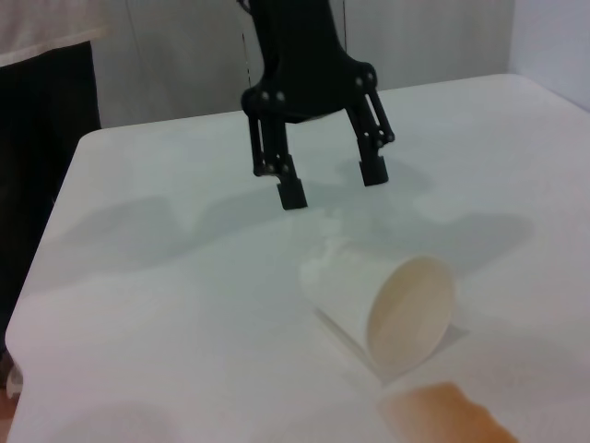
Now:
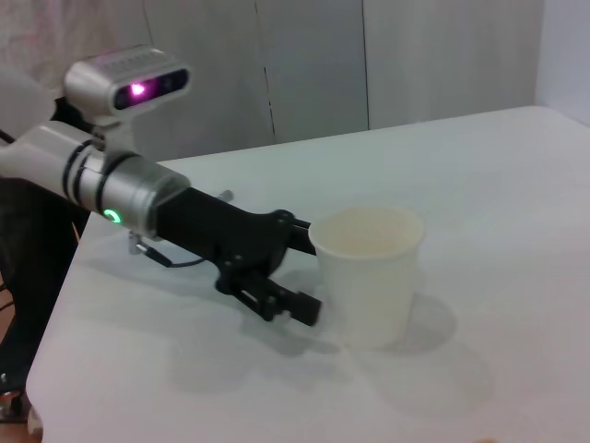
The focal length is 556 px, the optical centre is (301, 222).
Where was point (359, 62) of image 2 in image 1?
[338, 30]
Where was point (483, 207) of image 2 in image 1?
[453, 170]
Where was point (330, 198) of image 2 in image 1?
[306, 161]
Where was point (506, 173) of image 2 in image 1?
[477, 138]
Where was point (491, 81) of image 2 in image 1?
[468, 51]
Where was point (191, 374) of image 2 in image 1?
[168, 325]
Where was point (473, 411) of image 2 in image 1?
[435, 355]
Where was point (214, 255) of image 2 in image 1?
moved
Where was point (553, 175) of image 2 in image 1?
[521, 140]
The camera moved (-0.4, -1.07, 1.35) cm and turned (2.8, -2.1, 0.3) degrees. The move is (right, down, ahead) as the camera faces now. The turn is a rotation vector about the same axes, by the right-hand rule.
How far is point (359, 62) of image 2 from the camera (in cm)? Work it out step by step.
Match in image 1: (338, 30)
Lens distortion: small
Corrected for the turn = (338, 30) rotated by (-2.8, 2.1, -0.3) degrees = (357, 59)
Parallax in y = 59 - 62 = -3 px, too small to triangulate
Estimated depth ~ 176.7 cm
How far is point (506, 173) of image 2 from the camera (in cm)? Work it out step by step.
Match in image 1: (477, 138)
Lens distortion: small
Corrected for the turn = (477, 138) rotated by (-2.8, 2.1, -0.3) degrees = (498, 164)
Parallax in y = 164 - 173 = -9 px, too small to triangulate
Estimated depth ~ 61.6 cm
